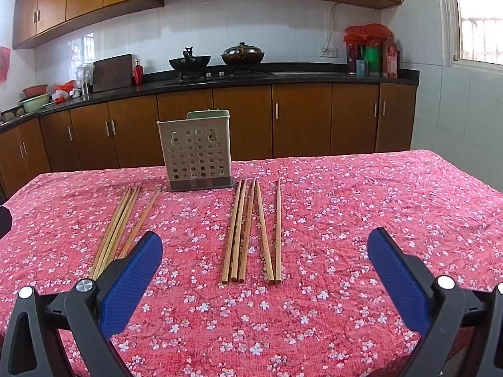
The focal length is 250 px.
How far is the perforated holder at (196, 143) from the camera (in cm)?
47.8
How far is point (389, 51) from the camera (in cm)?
168.0
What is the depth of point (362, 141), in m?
1.77
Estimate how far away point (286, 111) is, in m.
1.63
